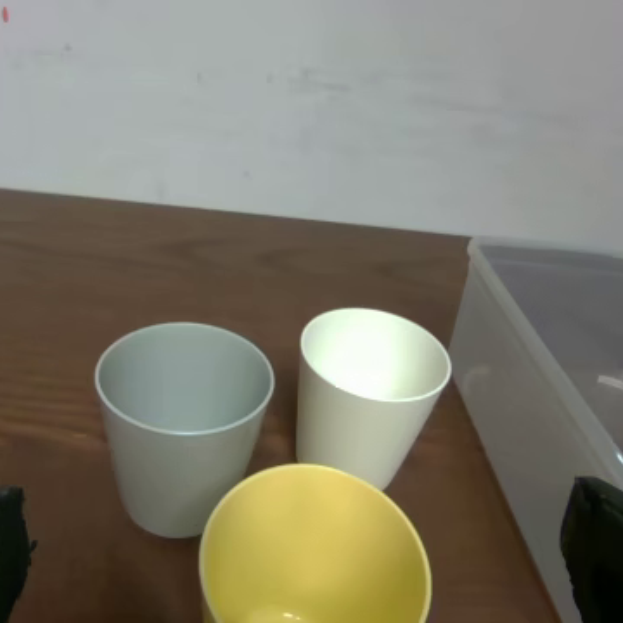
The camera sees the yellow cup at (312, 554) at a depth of 22.6 cm.
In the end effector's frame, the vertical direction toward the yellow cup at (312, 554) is down.
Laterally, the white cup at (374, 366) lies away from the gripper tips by 5.1 cm to the right.
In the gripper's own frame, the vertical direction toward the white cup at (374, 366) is down.
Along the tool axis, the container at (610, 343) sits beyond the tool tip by 29.7 cm.
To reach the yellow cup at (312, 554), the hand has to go right.
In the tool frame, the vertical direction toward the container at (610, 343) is down.
